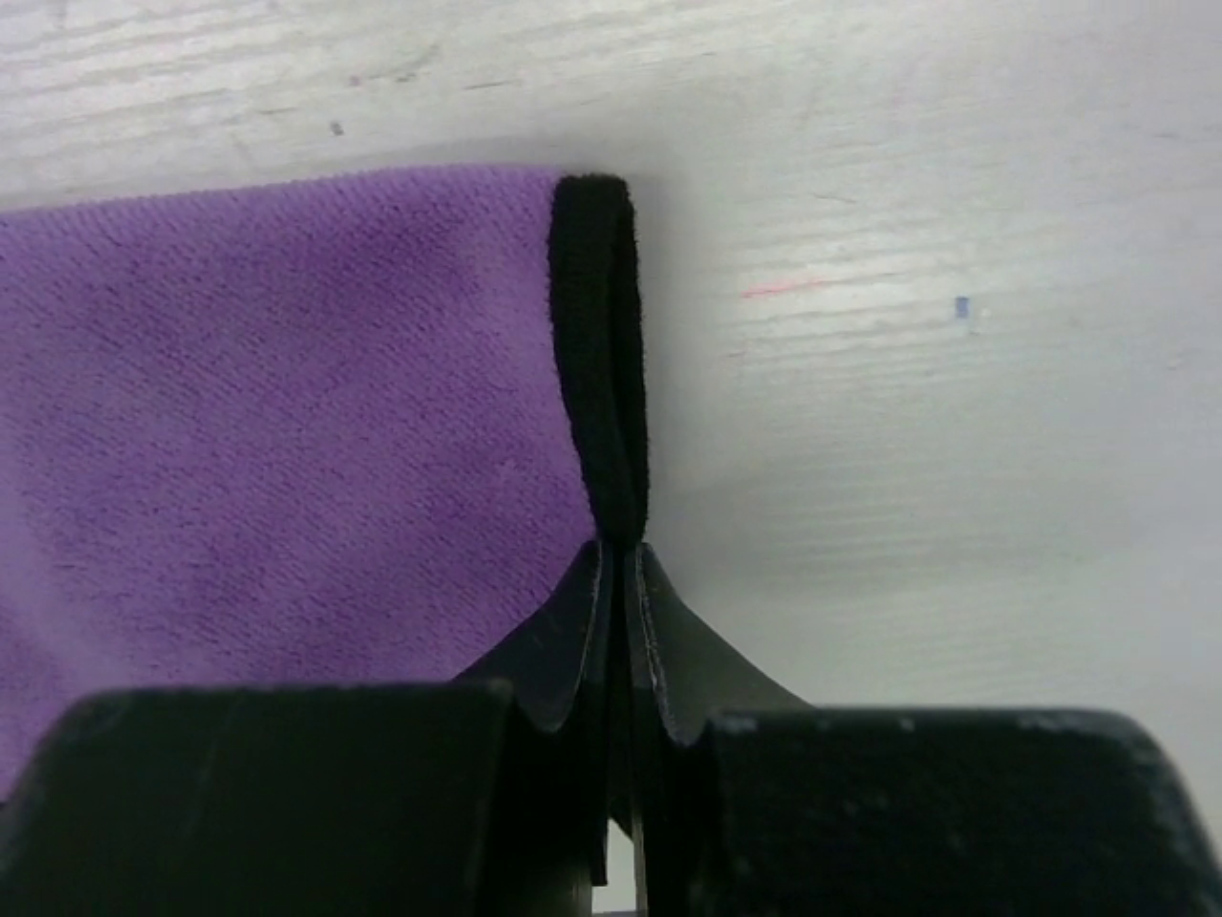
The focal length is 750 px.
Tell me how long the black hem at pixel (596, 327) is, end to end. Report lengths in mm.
64 millimeters
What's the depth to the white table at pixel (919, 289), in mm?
134 millimeters
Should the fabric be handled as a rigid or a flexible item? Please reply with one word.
Flexible.
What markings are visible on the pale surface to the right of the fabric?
There is a thin red streak and a small blue mark.
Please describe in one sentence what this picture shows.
A dark two-fingered gripper is closed on the black edge of a piece of purple fabric lying on a pale surface.
